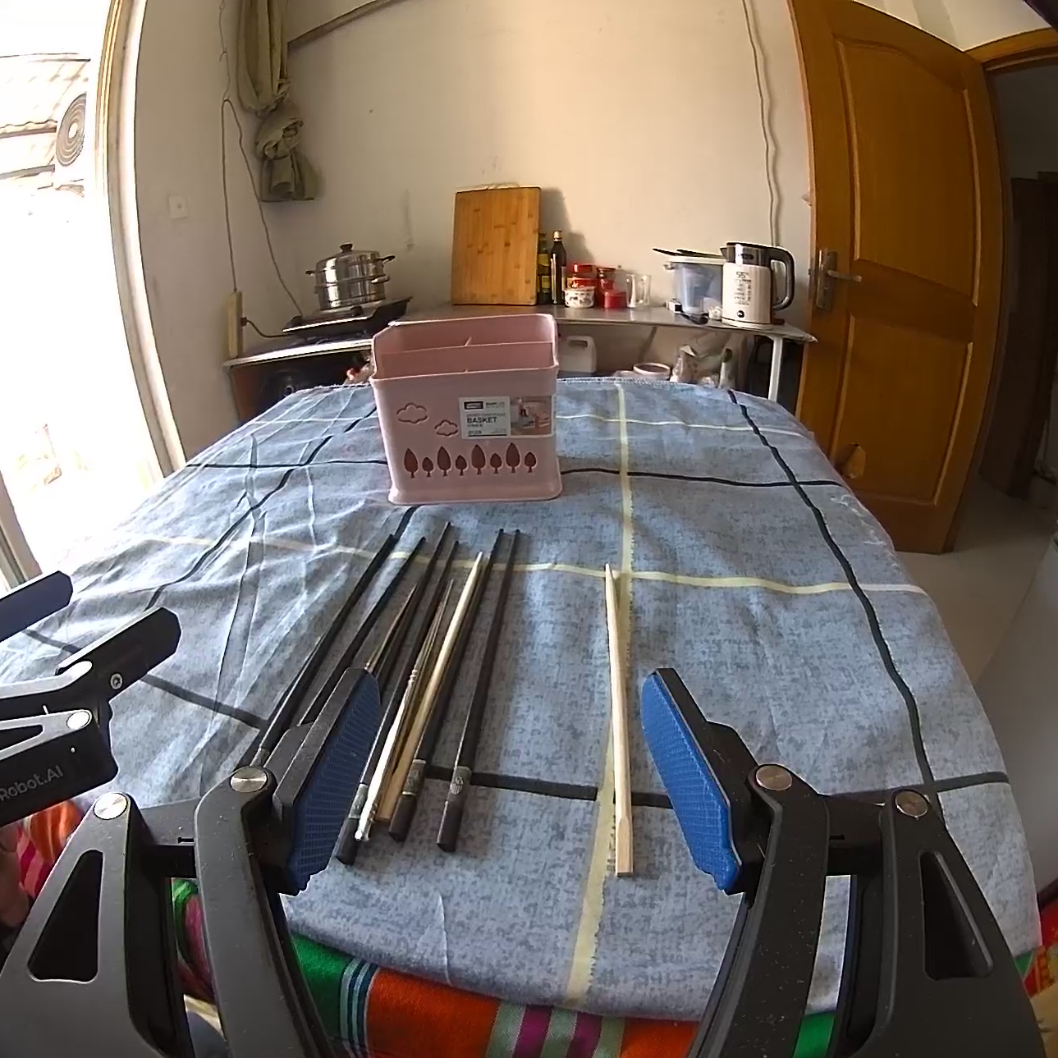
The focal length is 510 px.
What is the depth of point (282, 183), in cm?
141.0
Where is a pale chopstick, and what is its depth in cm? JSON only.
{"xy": [612, 590], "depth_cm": 29.9}
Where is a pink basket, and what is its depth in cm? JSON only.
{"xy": [466, 391], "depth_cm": 36.9}
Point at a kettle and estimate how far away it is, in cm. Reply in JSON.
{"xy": [748, 264], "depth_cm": 105.7}
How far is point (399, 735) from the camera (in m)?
0.224
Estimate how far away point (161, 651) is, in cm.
14.7
